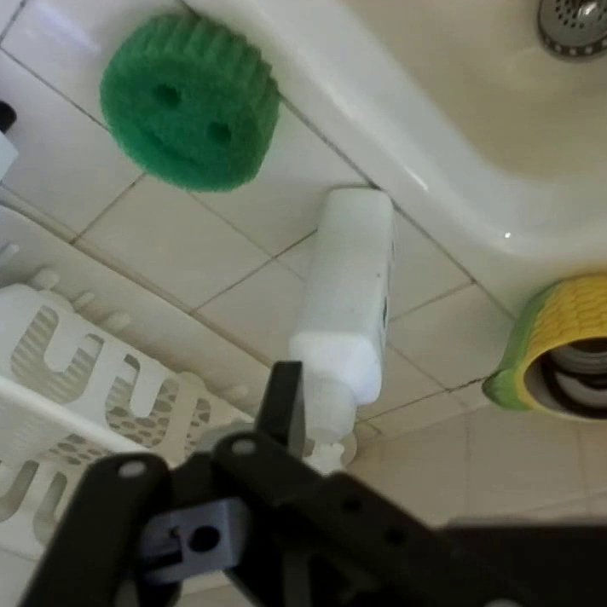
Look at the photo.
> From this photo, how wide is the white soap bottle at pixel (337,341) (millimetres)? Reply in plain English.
To fit around the white soap bottle at pixel (337,341), the fingers should spread 50 mm.
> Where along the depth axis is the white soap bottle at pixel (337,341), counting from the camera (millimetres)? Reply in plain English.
From the lens, the white soap bottle at pixel (337,341) is about 333 mm away.
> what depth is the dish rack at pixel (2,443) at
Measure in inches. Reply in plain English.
The estimated depth of the dish rack at pixel (2,443) from the camera is 26.2 in.
